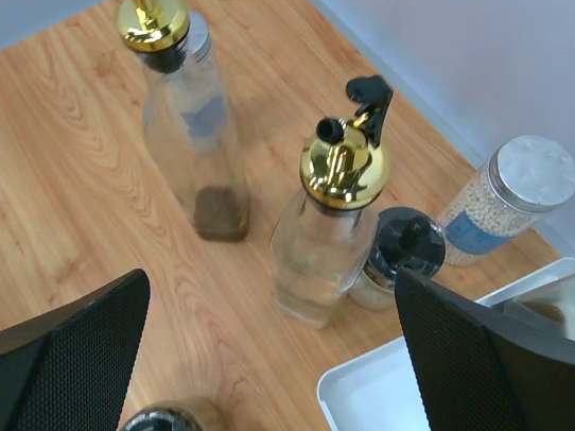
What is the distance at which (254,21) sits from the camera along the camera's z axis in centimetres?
54.1

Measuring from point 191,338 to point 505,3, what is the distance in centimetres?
40.7

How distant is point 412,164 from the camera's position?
1.513 feet

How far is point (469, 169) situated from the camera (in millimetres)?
459

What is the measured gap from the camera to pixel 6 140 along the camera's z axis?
0.469 metres

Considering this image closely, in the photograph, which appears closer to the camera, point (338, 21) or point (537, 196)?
point (537, 196)

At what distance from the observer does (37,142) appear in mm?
468

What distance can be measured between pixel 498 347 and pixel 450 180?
1.309 feet

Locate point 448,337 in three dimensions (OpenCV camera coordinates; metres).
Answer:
(0.042, 0.032, 0.107)

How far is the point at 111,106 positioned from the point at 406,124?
1.146 feet

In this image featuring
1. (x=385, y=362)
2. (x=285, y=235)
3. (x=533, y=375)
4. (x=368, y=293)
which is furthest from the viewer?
(x=385, y=362)

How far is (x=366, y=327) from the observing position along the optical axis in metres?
0.392

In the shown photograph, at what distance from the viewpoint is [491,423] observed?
0.281 ft

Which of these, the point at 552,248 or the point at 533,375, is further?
the point at 552,248

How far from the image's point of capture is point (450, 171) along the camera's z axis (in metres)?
0.458

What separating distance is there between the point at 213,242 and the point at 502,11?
13.30 inches

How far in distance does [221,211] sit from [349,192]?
0.207 m

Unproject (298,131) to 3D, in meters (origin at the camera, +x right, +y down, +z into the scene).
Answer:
(0.013, -0.097, 0.476)

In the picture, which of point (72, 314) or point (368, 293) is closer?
point (72, 314)

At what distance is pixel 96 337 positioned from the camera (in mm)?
104

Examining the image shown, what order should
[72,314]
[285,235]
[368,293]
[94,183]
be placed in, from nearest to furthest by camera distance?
[72,314] < [285,235] < [368,293] < [94,183]

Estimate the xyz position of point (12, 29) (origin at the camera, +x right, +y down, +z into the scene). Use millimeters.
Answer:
(-386, -261, 564)

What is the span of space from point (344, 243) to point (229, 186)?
0.449 feet
